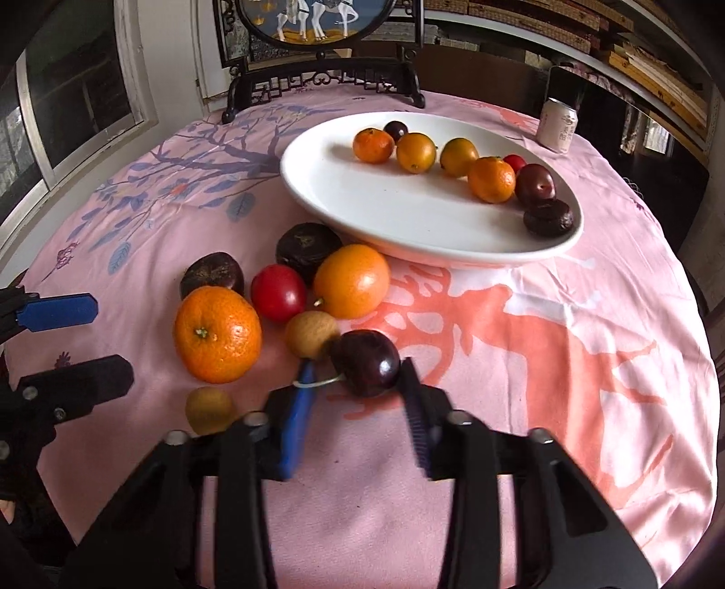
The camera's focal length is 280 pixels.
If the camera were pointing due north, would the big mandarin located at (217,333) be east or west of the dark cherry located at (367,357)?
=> west
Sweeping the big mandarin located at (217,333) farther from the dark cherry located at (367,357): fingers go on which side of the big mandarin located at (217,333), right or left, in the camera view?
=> right
